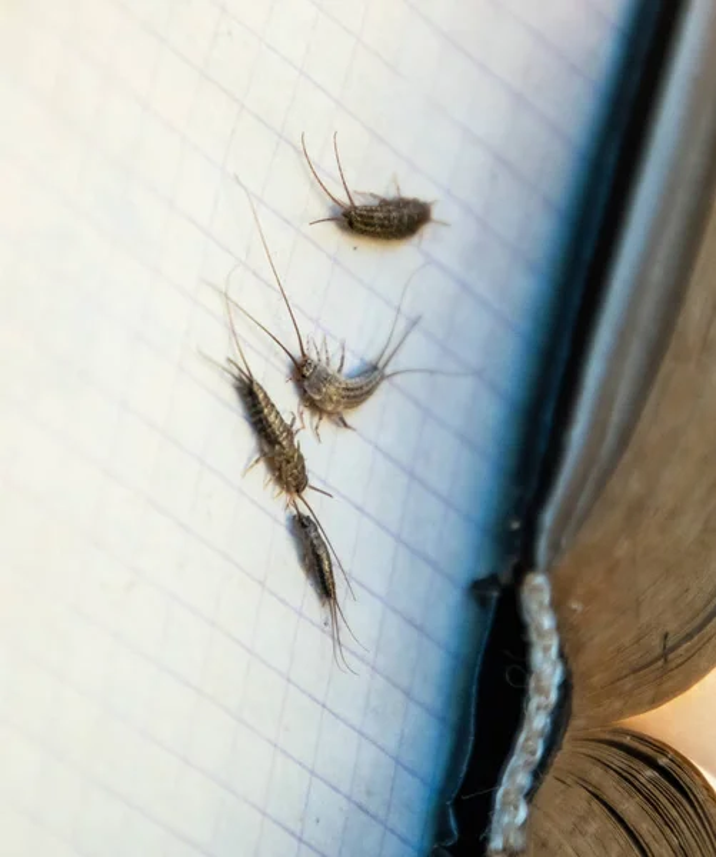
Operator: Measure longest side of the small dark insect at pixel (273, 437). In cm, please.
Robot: 3.4
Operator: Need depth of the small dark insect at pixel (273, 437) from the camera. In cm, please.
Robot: 13.9
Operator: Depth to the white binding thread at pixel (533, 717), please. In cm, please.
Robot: 13.4
